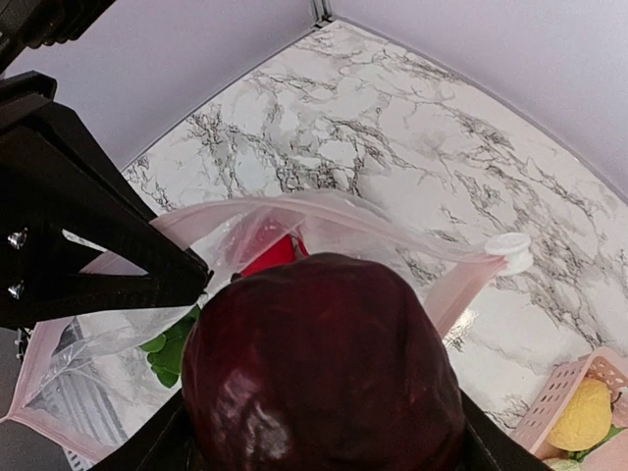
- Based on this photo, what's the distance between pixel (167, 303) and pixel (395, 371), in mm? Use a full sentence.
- Between pixel (167, 303) and pixel (395, 371), the distance is 80 millimetres.
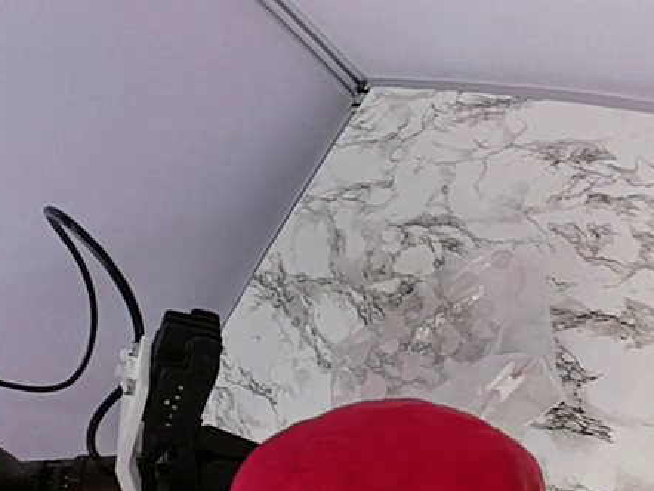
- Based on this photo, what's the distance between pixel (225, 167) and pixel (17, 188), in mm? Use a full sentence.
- Between pixel (225, 167) and pixel (17, 188), the distance is 316 millimetres.
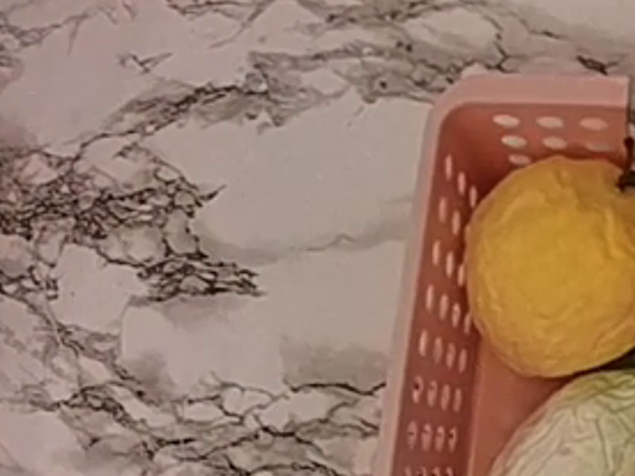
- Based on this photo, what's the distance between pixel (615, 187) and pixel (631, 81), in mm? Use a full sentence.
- Between pixel (615, 187) and pixel (631, 81), the distance is 37 millimetres.
